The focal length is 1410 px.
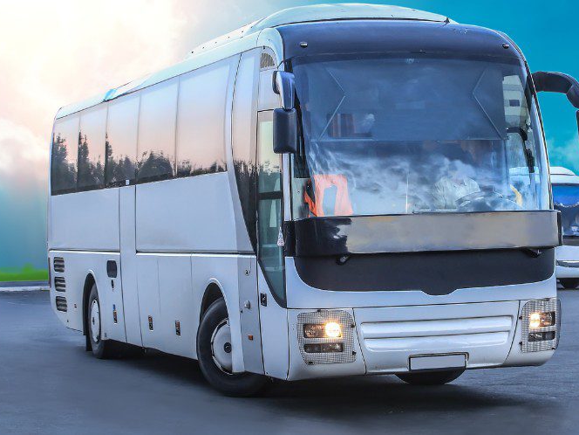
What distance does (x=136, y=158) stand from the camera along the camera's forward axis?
16.0 metres

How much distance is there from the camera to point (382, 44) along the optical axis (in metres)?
11.9

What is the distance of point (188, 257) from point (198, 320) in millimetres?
672

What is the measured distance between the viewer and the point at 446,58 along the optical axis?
12.0 metres

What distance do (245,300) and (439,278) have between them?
6.17 ft

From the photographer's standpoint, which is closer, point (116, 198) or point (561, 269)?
point (116, 198)

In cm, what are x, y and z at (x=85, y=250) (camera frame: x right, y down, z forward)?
(-266, 43, 1842)

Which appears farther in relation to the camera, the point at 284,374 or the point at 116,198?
the point at 116,198

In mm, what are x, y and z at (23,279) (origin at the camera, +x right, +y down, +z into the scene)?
(-8132, 1909, 43296)

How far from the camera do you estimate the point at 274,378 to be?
13.4 metres

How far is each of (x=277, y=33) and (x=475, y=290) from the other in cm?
278

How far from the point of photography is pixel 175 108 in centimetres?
1478

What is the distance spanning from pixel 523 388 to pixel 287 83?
4085 millimetres

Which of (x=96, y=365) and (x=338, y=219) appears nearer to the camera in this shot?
(x=338, y=219)

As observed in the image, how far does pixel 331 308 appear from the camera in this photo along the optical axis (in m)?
11.2

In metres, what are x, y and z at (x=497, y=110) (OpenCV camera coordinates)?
(1.77, -0.91, 11.97)

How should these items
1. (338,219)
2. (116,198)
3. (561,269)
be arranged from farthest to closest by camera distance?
(561,269)
(116,198)
(338,219)

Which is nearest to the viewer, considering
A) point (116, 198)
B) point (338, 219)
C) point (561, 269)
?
point (338, 219)

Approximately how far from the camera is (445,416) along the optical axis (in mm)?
11395

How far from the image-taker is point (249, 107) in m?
12.5

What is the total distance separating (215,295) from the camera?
13.5m

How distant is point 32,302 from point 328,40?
21552mm

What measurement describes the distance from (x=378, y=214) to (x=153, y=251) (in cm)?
447
